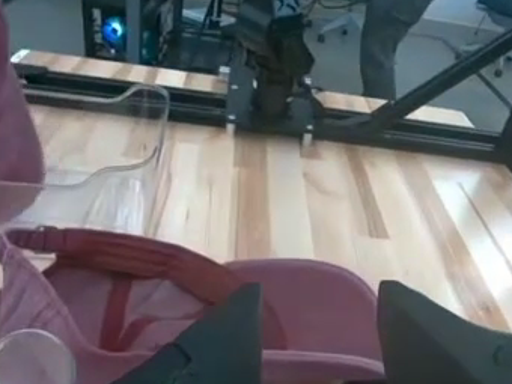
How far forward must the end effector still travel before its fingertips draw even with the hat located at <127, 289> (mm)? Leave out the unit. 266
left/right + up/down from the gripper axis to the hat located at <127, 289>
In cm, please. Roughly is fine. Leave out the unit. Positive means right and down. -14, 14
